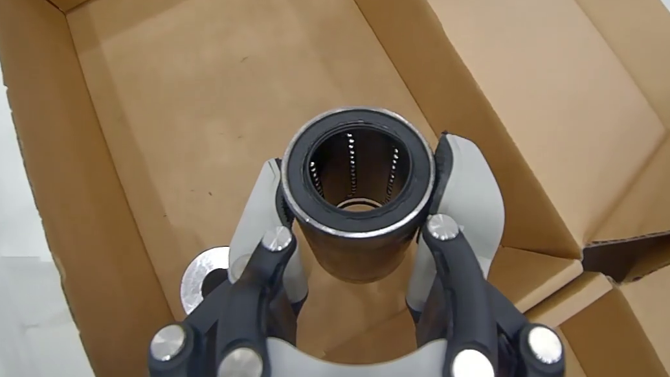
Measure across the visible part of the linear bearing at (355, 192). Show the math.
Real size ~ 5.1 cm
Endpoints: (300, 223), (432, 152)
Apparent size = sqrt((432 - 300)**2 + (223 - 152)**2) = 150 px
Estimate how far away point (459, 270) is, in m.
0.078
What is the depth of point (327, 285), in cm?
19.2
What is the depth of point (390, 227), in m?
0.096
